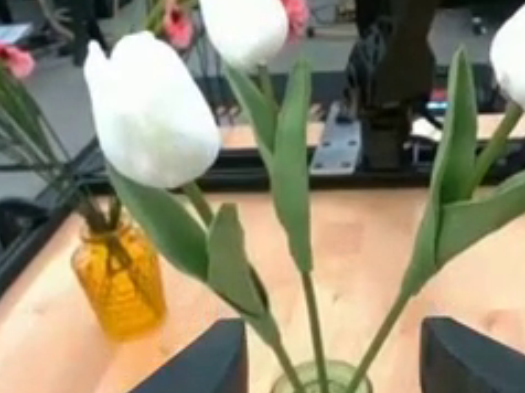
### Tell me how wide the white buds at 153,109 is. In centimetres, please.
About 3.2 centimetres.

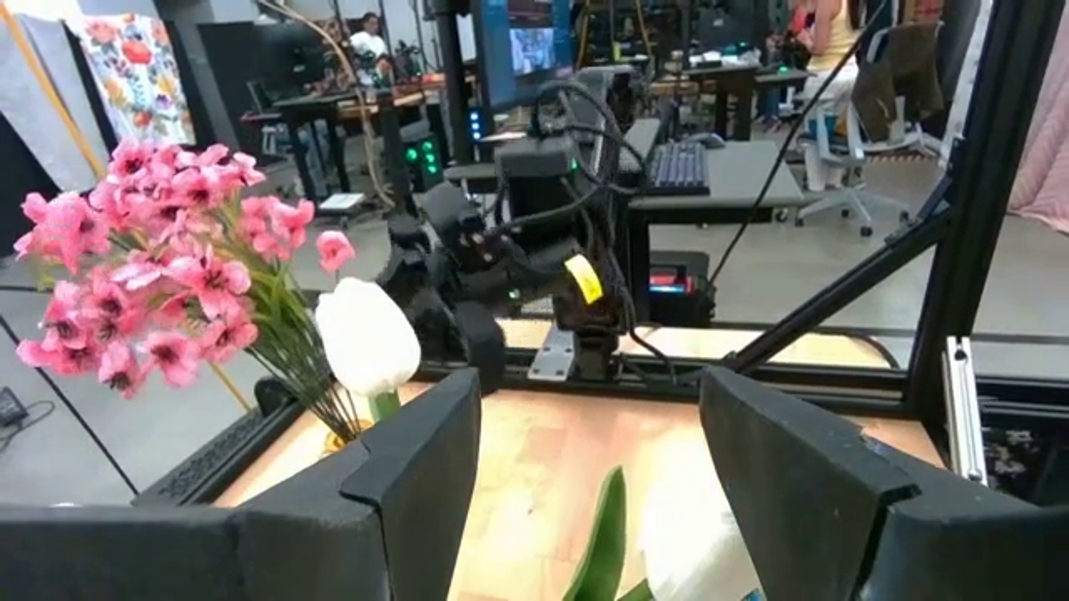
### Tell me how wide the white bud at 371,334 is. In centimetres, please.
About 3.5 centimetres.

